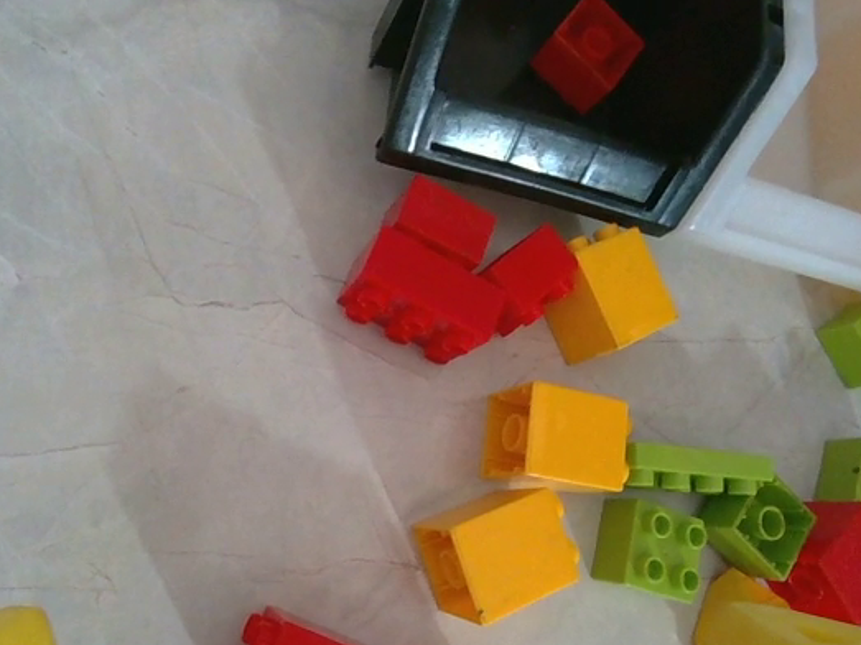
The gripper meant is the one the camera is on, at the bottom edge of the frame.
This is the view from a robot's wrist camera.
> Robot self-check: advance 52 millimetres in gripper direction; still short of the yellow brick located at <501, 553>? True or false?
True
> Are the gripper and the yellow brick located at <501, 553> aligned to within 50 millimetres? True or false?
False
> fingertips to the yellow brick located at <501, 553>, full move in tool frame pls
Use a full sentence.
Shift 40 millimetres to the right, 60 millimetres down and 91 millimetres forward.
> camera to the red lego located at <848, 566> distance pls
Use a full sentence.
The camera is 246 millimetres from the red lego located at <848, 566>.
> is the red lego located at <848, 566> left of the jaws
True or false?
False
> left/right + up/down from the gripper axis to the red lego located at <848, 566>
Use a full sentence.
It's 183 millimetres to the right and 95 millimetres down in the gripper's frame.
